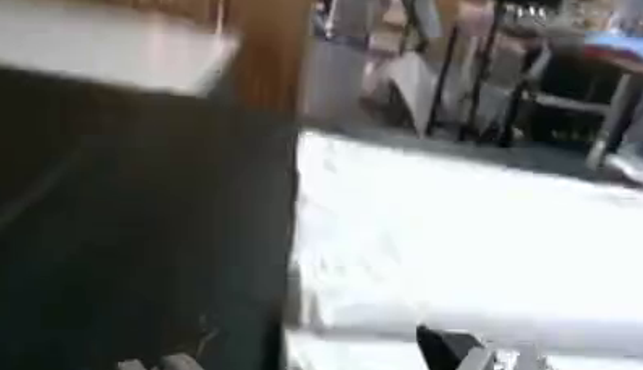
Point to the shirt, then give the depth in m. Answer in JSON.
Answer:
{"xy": [559, 255], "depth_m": 0.378}

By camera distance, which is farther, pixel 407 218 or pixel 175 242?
pixel 407 218

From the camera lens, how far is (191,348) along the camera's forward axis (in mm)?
239

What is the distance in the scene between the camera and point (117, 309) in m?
0.25

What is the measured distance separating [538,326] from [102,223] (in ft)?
0.86

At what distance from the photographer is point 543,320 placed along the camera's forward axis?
0.30 metres

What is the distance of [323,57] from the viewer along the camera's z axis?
5367 mm

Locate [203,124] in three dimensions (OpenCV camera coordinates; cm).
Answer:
(-11.6, -5.9, 52.1)

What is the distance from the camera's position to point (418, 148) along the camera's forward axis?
555 mm

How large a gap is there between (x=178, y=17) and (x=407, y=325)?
1.02 meters

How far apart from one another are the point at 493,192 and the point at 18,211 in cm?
36.8

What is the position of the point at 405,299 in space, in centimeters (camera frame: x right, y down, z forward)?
(4.5, 6.1, 28.7)

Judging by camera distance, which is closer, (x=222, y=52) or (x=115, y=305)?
(x=115, y=305)

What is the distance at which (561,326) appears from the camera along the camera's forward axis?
0.30 m

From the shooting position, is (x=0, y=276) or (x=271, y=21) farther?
(x=271, y=21)

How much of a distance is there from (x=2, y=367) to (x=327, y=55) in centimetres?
546.9

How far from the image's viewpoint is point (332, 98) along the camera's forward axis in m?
4.04

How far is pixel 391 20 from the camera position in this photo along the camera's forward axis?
568.1cm
